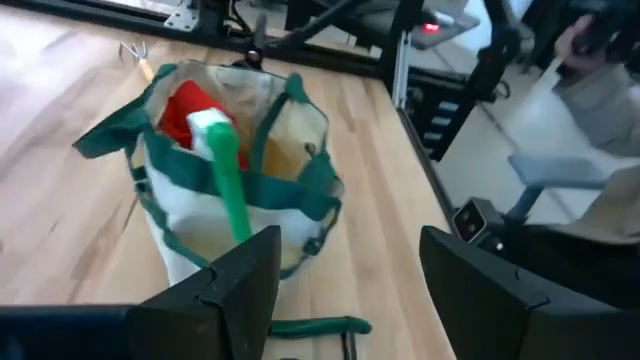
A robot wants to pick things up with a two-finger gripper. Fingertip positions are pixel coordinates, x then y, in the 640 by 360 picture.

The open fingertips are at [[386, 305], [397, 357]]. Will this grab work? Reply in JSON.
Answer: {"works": false, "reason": "misses"}

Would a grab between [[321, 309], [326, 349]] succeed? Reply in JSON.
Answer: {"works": true}

